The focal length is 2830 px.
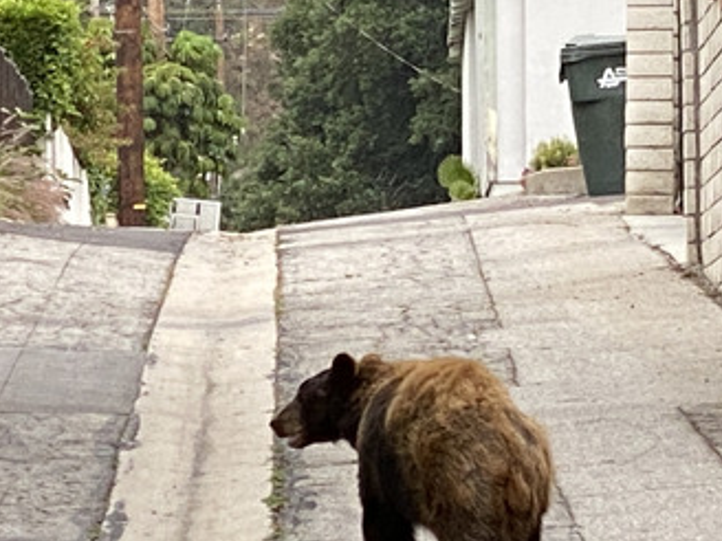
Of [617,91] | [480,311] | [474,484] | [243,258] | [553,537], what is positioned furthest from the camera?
[617,91]

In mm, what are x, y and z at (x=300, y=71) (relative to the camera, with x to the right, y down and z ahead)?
(-1264, -4158, 58947)

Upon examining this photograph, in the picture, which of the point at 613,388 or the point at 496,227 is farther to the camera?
the point at 496,227

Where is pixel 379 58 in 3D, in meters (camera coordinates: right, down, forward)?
(0.38, -4.30, 57.17)

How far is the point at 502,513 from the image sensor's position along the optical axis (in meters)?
9.53

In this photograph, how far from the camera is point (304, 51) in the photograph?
195ft

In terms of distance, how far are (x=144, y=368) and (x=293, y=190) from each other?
4114cm

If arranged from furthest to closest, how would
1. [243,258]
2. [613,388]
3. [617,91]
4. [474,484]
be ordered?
[617,91], [243,258], [613,388], [474,484]

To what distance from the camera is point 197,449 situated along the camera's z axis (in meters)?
15.2

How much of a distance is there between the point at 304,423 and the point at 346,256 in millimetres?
12867

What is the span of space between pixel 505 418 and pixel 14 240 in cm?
1421

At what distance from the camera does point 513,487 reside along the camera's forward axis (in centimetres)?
951

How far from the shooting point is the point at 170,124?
2400 inches

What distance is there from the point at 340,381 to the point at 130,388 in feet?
21.2

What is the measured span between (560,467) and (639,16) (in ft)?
41.2

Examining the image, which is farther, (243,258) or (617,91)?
(617,91)

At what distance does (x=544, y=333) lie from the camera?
18546mm

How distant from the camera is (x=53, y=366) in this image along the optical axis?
1729 cm

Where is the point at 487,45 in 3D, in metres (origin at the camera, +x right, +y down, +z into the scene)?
(1.75, -3.12, 39.02)

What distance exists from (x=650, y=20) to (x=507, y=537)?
16.9 metres

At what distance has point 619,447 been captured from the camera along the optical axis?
14.6 metres

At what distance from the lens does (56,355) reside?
1769 centimetres

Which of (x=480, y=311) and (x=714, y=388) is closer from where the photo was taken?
(x=714, y=388)
